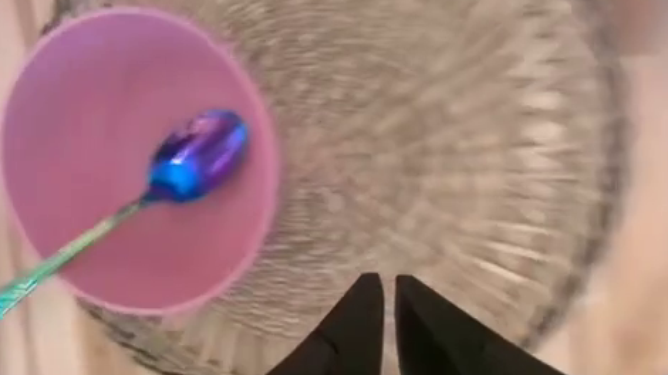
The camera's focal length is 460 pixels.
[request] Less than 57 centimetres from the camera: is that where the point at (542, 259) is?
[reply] Yes.
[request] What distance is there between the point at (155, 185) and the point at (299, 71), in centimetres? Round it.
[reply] ~11 centimetres.
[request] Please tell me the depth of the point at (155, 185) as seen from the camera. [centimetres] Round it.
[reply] ~27 centimetres.
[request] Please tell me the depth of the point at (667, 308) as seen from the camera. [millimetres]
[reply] ~261 millimetres.
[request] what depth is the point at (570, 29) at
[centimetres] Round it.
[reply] ~26 centimetres.
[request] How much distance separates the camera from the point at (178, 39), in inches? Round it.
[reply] ~9 inches.
